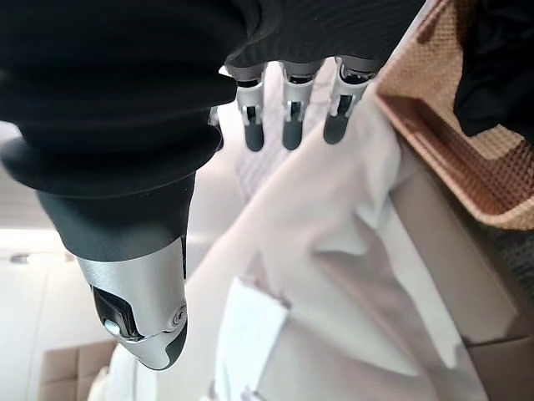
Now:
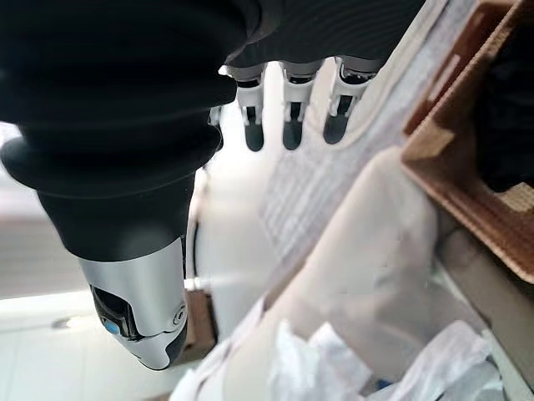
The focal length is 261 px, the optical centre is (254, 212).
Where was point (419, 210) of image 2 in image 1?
[383, 147]
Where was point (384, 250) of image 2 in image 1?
[336, 183]
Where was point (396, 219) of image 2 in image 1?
[357, 154]
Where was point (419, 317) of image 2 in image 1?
[357, 255]
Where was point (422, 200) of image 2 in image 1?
[389, 137]
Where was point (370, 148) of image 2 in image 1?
hidden
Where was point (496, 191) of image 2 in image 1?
[469, 136]
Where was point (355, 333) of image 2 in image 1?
[284, 263]
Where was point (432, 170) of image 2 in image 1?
[407, 110]
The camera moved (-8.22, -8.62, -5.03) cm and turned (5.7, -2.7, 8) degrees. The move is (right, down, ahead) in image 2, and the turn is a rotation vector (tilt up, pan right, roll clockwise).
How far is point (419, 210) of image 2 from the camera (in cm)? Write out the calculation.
In image 1: (383, 147)
Lens distortion: small
With the camera's turn undone = (383, 147) rotated by (-5.7, 2.7, -8) degrees = (387, 155)
Parallax in y = 155 − 210 = -55 px
Pixels from centre = 155 − 212 = -57 px
Depth = (focal length × move down − pixels from centre × move ahead) ÷ parallax = (261 × (-8.62) − (-57) × (-5.03)) ÷ (-55) = (-2249.82 − 286.71) ÷ (-55) = -2536.53 ÷ (-55) = 46.1 cm
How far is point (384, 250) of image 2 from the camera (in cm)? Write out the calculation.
In image 1: (336, 183)
Lens distortion: small
With the camera's turn undone = (336, 183) rotated by (-5.7, 2.7, -8) degrees = (346, 197)
Parallax in y = 197 − 250 = -53 px
Pixels from centre = 197 − 212 = -15 px
Depth = (focal length × move down − pixels from centre × move ahead) ÷ parallax = (261 × (-8.62) − (-15) × (-5.03)) ÷ (-53) = (-2249.82 − 75.45) ÷ (-53) = -2325.27 ÷ (-53) = 43.9 cm
